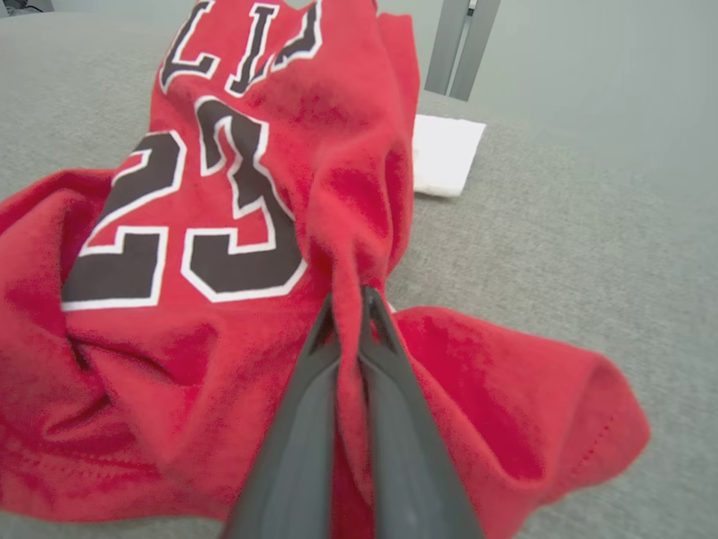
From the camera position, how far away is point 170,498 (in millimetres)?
93

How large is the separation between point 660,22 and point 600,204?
429 mm

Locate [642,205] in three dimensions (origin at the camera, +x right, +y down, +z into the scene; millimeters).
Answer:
(169, -38, 225)

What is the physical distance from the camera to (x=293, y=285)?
0.113 metres

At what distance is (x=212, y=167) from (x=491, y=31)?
0.560m

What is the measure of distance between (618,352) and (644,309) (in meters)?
0.033

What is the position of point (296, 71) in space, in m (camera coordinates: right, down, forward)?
(-0.020, -0.064, 0.118)

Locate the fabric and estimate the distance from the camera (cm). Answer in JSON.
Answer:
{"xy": [196, 224], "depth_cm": 12.3}

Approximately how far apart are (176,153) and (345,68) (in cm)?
7.3

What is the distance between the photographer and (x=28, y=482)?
85 millimetres

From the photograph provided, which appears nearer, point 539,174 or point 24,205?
point 24,205

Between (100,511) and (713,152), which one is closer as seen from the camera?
(100,511)

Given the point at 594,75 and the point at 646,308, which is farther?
the point at 594,75

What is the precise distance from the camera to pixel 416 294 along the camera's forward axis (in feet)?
0.497

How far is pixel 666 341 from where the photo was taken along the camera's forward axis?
153 millimetres

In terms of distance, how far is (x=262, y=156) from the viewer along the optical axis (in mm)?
119

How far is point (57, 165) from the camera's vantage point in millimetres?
183

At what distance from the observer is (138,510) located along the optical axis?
0.092m
